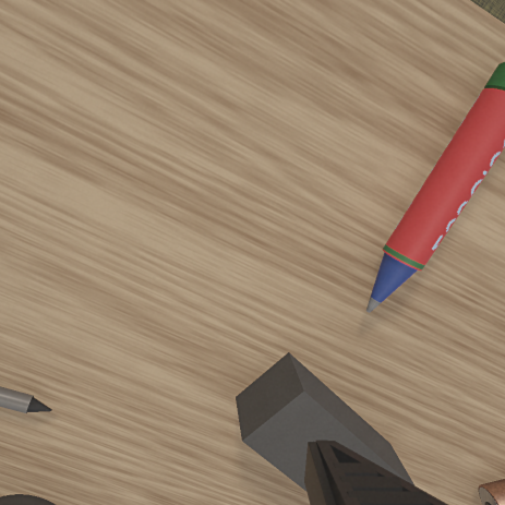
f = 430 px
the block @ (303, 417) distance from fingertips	7.6 centimetres
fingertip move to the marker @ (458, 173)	right: 9.4 centimetres, then up: 5.5 centimetres, then forward: 6.1 centimetres
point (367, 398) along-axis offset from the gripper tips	7.6 centimetres
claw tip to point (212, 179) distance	9.0 centimetres
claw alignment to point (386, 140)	right: 7.5 centimetres, then up: 6.5 centimetres
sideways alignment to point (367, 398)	right: 8.2 centimetres
